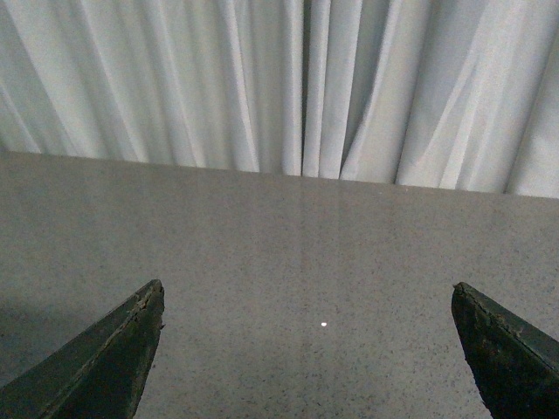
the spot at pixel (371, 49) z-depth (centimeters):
53
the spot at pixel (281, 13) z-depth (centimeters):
53
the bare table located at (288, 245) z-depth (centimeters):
50
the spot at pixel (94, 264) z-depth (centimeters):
47
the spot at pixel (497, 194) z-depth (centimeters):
61
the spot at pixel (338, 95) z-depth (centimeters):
57
